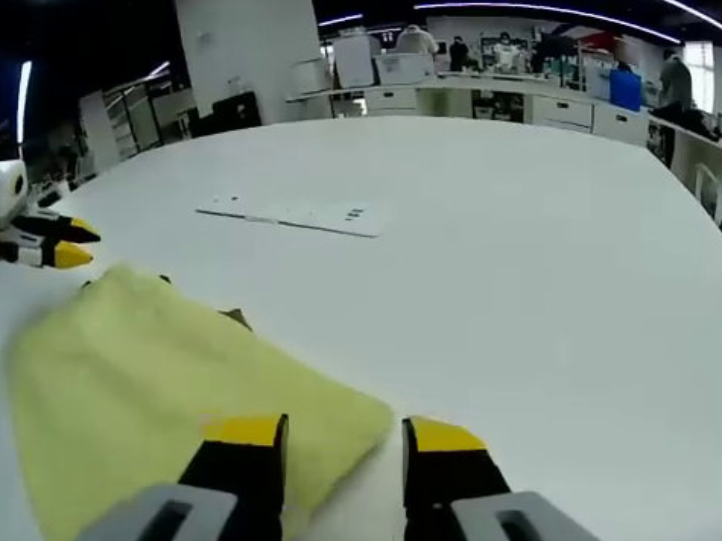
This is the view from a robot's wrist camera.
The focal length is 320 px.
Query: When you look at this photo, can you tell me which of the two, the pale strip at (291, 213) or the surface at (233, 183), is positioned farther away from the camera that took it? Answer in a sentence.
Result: In terms of distance to the camera, between the pale strip at (291, 213) and the surface at (233, 183) the larger belongs to the surface at (233, 183).
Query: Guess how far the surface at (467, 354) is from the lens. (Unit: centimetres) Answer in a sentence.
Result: The camera sees the surface at (467, 354) at a depth of 17.1 cm.
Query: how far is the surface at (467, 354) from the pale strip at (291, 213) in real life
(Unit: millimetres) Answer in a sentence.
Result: The Euclidean distance from the pale strip at (291, 213) to the surface at (467, 354) measures 257 mm.
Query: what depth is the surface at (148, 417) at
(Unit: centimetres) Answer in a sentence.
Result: The surface at (148, 417) has a depth from the camera of 14.3 cm.
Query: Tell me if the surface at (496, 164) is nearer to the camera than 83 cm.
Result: yep
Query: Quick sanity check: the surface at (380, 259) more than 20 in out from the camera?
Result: nope
